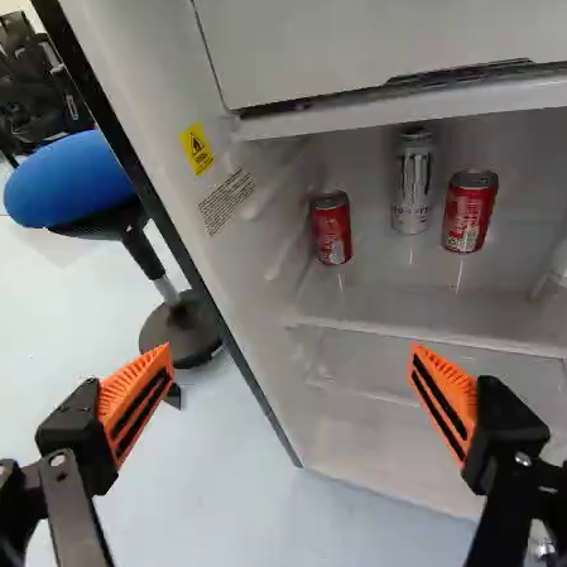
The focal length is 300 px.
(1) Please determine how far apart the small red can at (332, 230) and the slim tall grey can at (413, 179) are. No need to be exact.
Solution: About 0.14 metres.
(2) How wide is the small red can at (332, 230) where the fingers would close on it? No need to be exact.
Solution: It measures about 0.06 metres.
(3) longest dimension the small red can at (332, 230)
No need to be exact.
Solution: Around 0.11 metres, longest side.
